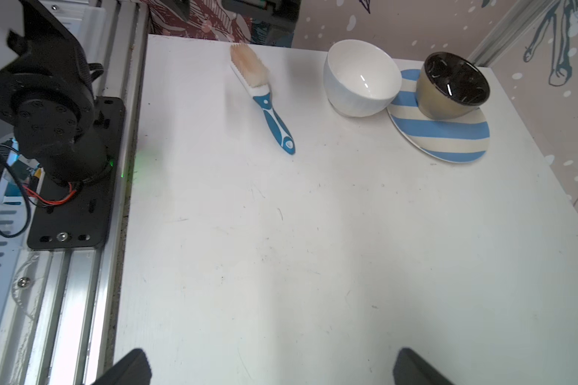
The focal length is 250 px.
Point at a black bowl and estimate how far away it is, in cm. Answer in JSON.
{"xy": [453, 84], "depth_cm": 43.4}
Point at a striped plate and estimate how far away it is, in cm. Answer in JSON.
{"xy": [441, 141], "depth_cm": 42.6}
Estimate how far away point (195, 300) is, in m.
0.27
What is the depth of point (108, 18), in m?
0.41
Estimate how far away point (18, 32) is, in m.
0.17
